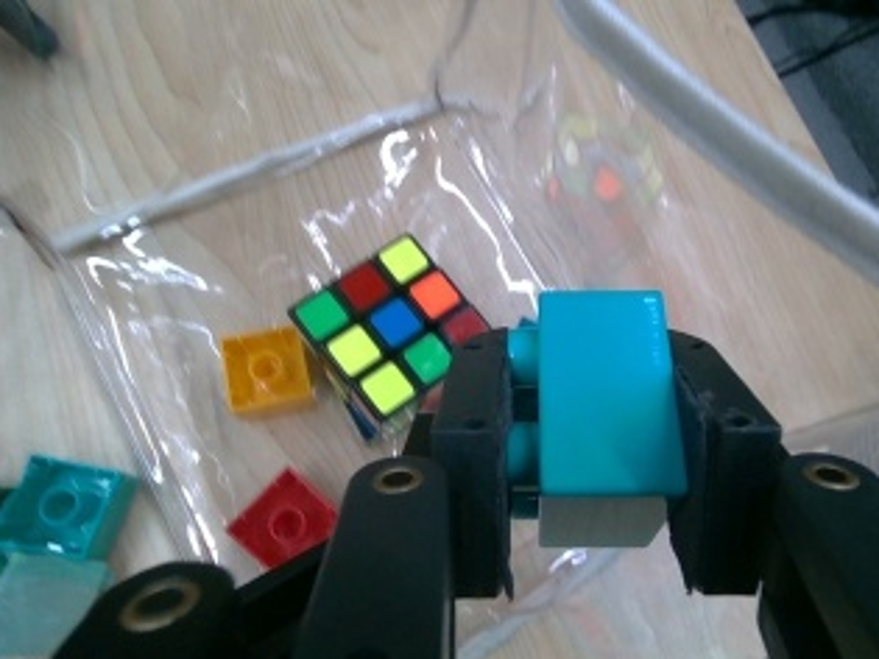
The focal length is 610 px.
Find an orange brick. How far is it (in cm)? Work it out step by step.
Location: (266, 372)
Edge pixels: (260, 330), (274, 413)
Size in the image = √((274 − 260)² + (413 − 330)²) = 84 px
Actual size ≈ 3.4 cm
Depth = focal length × actual size ÷ size in the image = 610 × 3.4 ÷ 84 = 24.7 cm
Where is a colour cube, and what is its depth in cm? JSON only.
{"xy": [383, 333], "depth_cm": 22.3}
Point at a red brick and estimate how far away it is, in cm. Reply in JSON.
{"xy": [283, 515], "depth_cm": 23.1}
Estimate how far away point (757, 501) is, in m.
0.072
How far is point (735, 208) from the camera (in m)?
0.349
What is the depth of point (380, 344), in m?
0.222
